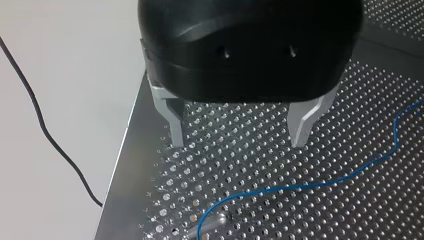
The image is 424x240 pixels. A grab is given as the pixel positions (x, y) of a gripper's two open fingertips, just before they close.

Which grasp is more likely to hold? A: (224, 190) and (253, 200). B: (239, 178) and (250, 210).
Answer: B

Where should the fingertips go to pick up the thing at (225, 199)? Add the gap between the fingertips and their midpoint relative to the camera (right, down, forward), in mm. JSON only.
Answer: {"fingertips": [[235, 180], [243, 210]], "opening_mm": 43, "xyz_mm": [33, 92, 422]}

